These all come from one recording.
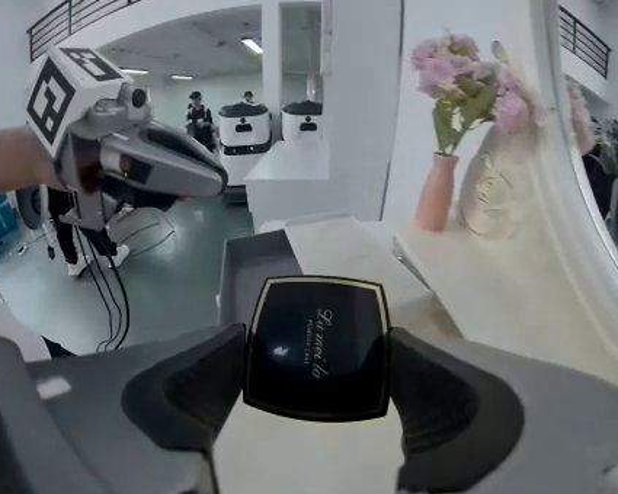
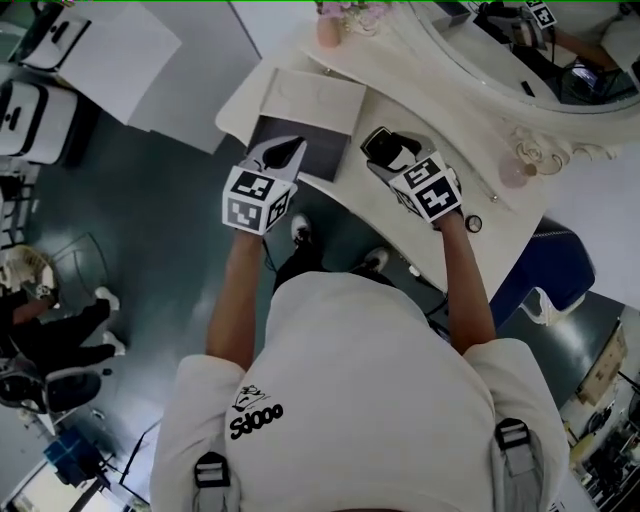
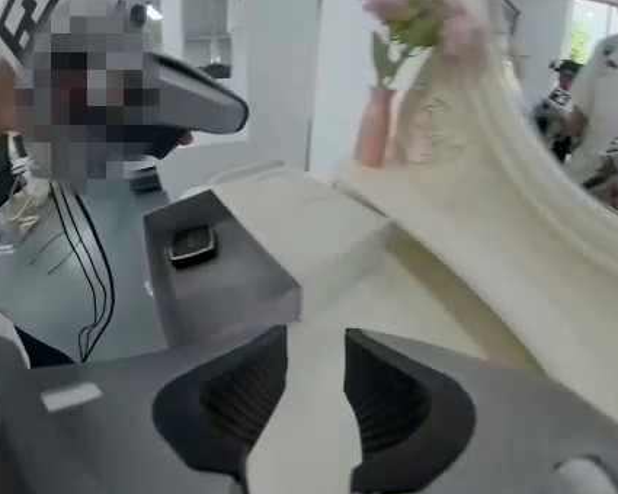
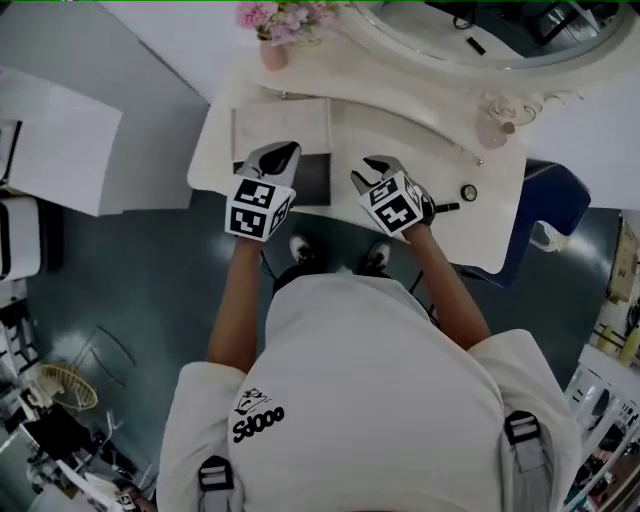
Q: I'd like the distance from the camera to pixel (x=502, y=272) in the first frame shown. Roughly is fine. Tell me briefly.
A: Maybe 10 inches.
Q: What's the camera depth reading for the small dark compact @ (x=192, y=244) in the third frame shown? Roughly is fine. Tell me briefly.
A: About 12 inches from the camera.
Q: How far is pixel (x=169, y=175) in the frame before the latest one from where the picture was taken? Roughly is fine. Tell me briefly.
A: Roughly 28 inches.
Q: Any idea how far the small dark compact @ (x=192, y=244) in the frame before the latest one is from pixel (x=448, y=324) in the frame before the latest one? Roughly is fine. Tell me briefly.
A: Roughly 14 inches in a straight line.
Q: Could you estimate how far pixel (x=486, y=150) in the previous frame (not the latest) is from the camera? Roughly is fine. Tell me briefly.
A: Depth: 9 inches.
